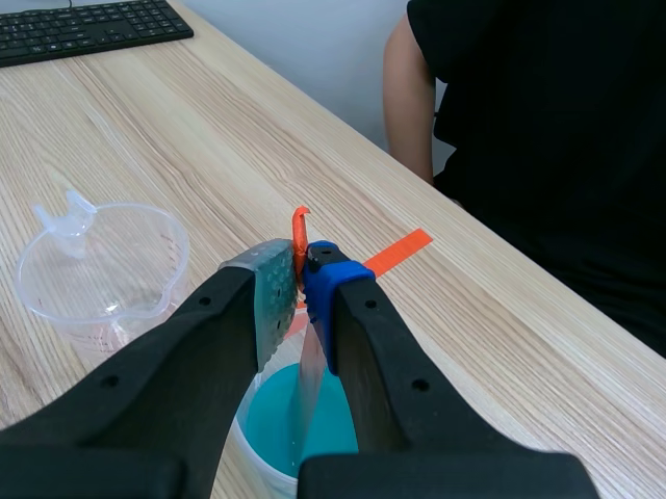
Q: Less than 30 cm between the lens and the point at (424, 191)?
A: No
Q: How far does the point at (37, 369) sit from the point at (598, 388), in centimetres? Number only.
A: 41.6
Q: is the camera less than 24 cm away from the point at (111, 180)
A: No
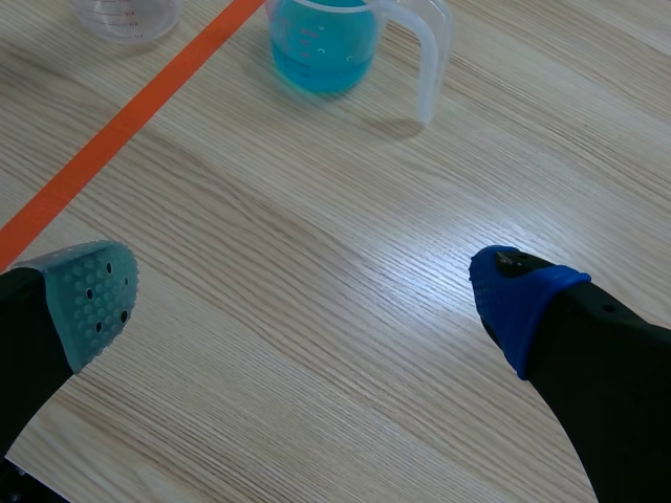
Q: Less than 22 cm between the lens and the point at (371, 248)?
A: No
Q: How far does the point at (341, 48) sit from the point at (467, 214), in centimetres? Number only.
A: 14.2
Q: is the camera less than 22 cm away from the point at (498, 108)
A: No
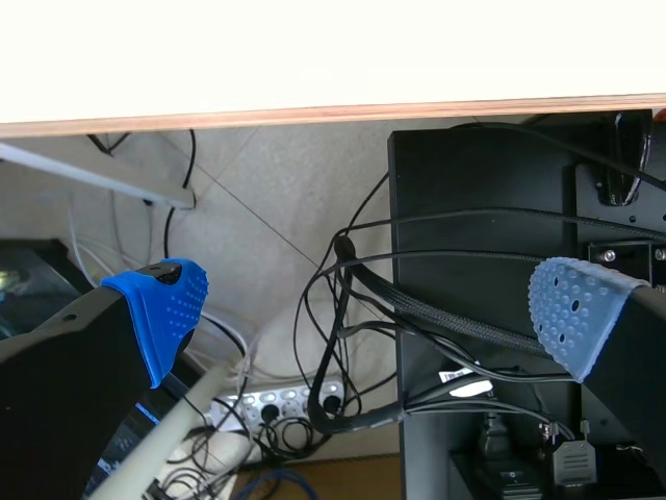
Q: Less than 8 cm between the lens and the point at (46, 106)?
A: No
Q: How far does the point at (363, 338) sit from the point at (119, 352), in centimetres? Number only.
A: 82.2
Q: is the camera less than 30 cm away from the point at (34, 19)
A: Yes
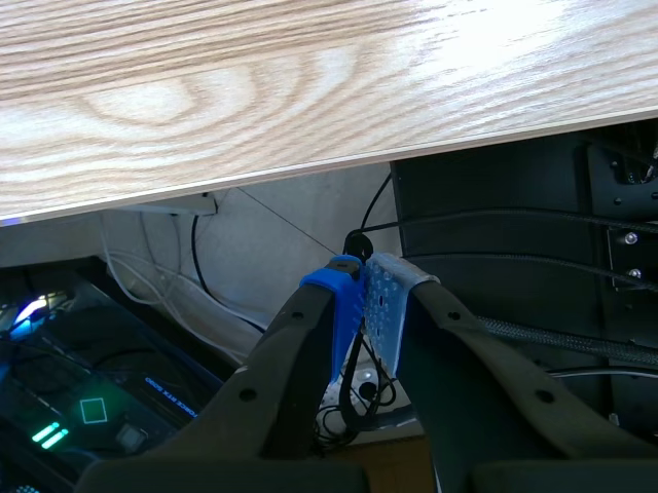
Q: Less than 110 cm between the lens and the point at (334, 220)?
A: Yes
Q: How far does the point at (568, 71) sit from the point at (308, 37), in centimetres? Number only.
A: 7.8
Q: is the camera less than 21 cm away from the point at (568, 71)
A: Yes
